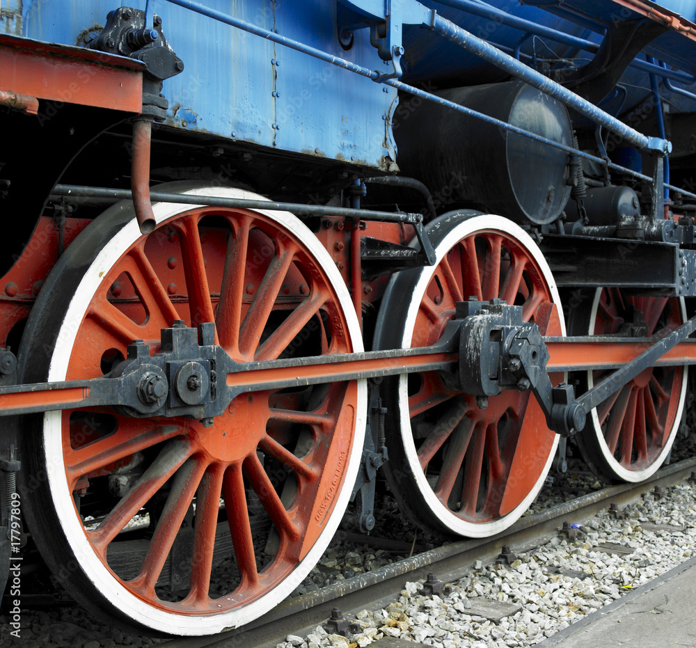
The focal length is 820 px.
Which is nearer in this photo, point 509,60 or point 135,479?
point 135,479

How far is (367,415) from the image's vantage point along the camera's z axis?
11.2ft

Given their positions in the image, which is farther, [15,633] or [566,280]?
[566,280]

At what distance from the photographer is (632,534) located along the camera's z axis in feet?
15.3

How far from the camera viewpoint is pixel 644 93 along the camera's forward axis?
19.6 feet

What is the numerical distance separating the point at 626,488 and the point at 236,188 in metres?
3.57

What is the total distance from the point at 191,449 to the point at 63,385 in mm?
620

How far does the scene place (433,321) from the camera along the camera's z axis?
3867 millimetres

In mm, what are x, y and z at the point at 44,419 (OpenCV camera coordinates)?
(-841, 264, 2281)

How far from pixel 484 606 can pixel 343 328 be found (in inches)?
51.3

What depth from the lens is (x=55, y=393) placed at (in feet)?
7.37

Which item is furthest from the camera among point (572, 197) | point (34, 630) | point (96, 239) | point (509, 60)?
point (572, 197)

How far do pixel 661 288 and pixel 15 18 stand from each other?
3.96 meters

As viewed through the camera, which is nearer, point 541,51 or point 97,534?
point 97,534

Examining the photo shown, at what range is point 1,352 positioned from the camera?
224 cm

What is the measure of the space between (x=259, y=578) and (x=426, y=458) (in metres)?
1.09

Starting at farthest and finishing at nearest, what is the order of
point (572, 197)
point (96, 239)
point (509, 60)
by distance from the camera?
point (572, 197) → point (509, 60) → point (96, 239)

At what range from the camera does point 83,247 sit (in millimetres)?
2486

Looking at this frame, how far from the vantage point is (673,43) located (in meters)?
4.66

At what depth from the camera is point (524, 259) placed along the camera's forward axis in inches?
169

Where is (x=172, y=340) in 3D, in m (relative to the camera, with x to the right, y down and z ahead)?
(-0.55, 0.05, 2.58)

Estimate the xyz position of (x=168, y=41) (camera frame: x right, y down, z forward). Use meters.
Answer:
(-0.54, -0.86, 2.49)

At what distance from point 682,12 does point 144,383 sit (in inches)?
172
